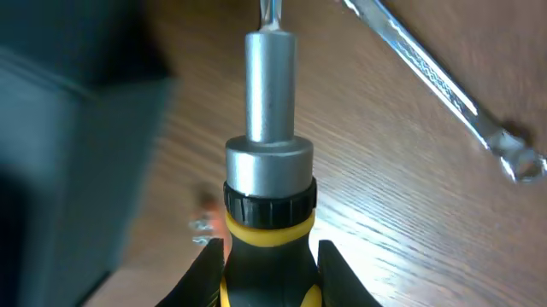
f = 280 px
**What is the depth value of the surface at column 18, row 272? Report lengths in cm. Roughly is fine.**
13cm

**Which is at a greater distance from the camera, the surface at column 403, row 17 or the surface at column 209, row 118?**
The surface at column 209, row 118

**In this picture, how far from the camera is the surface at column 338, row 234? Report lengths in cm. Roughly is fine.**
20cm

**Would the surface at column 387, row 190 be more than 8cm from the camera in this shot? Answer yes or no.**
Yes

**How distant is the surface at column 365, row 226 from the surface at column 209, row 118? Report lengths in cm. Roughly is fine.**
13cm

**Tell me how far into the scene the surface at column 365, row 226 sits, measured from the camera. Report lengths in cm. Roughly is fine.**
19cm

